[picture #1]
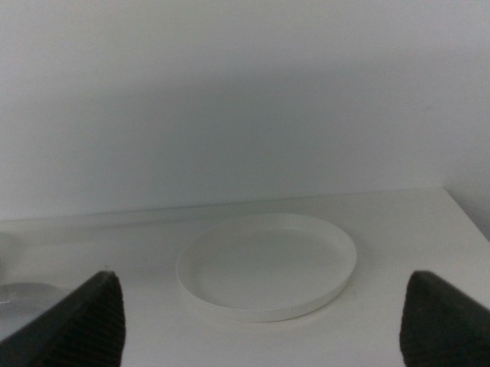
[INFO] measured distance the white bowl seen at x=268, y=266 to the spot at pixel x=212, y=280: 2.4 in.
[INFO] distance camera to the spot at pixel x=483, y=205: 25.3 in.
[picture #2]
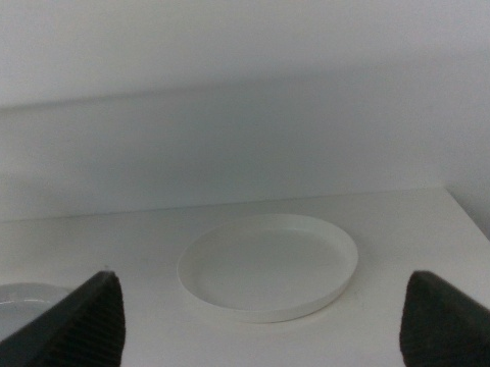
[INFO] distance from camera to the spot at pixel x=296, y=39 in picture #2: 22.2 in.
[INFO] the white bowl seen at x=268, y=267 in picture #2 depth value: 18.8 in.
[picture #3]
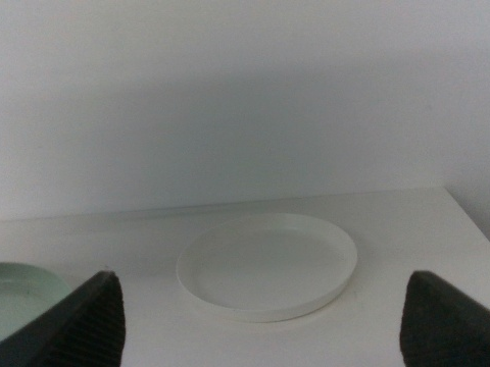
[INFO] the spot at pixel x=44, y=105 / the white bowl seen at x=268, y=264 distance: 14.6 in.
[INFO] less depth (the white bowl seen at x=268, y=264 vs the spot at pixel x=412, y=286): The spot at pixel x=412, y=286.
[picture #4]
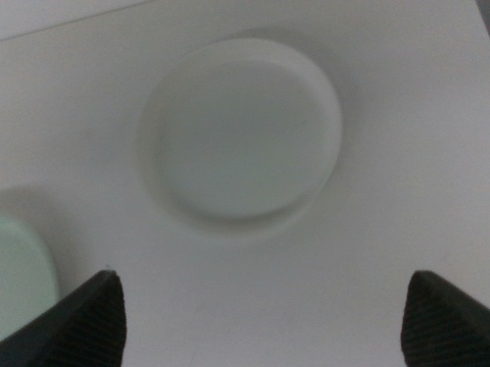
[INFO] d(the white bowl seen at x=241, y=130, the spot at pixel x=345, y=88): 3.9 in.
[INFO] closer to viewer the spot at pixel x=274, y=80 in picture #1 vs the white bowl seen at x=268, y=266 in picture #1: The white bowl seen at x=268, y=266 in picture #1.
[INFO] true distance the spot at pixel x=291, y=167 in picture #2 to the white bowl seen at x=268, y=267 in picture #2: 7.5 in.
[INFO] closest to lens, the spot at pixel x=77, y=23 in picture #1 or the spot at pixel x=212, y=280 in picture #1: The spot at pixel x=212, y=280 in picture #1.
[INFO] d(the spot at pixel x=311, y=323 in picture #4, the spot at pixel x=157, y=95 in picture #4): 9.6 in.
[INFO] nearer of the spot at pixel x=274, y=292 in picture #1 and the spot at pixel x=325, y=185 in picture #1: The spot at pixel x=274, y=292 in picture #1.
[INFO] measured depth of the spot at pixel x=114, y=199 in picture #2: 26.1 in.
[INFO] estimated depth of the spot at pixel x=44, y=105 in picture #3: 24.1 in.
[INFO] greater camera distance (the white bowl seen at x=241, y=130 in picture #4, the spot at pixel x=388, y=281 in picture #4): The white bowl seen at x=241, y=130 in picture #4.
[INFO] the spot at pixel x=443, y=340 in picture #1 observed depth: 3.9 in.
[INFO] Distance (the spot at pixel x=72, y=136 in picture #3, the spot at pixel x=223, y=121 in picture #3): 8.2 in.
